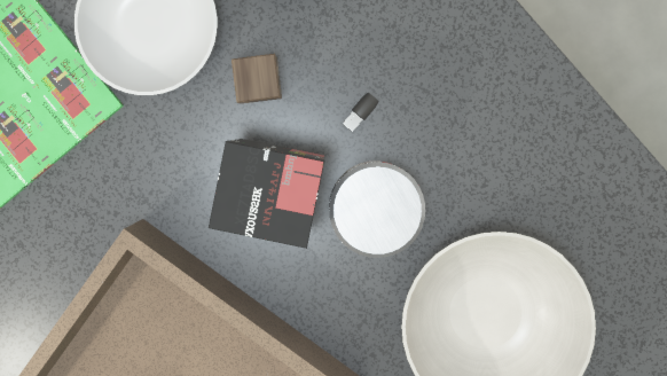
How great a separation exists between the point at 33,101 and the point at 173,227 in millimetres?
173

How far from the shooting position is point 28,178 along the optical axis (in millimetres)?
735

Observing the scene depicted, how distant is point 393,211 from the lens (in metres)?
0.718

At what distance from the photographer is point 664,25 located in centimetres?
154.4

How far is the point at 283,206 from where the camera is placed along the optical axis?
24.57 inches

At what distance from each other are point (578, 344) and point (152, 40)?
0.465 metres

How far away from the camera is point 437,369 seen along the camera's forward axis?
2.420 ft

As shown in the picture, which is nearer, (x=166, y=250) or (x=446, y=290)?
(x=166, y=250)

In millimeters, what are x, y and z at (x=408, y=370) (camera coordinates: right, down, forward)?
(69, 169, 765)

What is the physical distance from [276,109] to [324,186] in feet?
0.275

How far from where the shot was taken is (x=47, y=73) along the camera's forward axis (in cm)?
72.8

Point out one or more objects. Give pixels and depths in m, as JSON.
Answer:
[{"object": "cube", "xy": [256, 78], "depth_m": 0.704}, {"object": "can", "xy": [376, 209], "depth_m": 0.718}]

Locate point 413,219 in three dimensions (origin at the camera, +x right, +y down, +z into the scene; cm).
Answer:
(7.0, 2.8, 71.9)

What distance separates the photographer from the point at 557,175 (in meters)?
0.753

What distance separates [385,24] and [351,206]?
171 millimetres

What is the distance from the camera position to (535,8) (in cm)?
153.8
